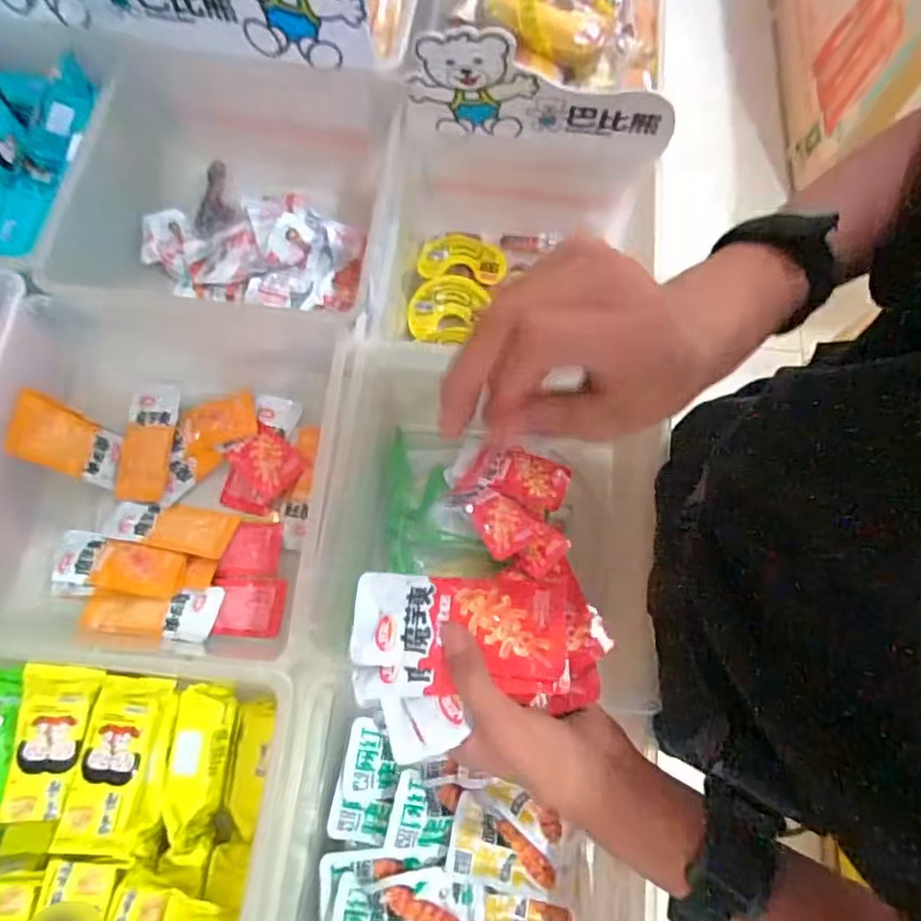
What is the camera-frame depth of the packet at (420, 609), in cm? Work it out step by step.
Edges: (352, 618), (567, 632)
True size across the line of sight ≈ 12.5 cm
Size in pixels = √((567 − 352)² + (632 − 618)²) = 215 px
Focal length ≈ 620 px
Depth = focal length × true size / size in pixels = 620 × 12.5 / 215 = 36.0 cm
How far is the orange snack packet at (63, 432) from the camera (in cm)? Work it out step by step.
Edges: (8, 419), (119, 456)
True size across the line of sight ≈ 10.5 cm
Size in pixels = √((119 − 8)² + (456 − 419)²) = 117 px
Depth = focal length × true size / size in pixels = 620 × 10.5 / 117 = 55.6 cm
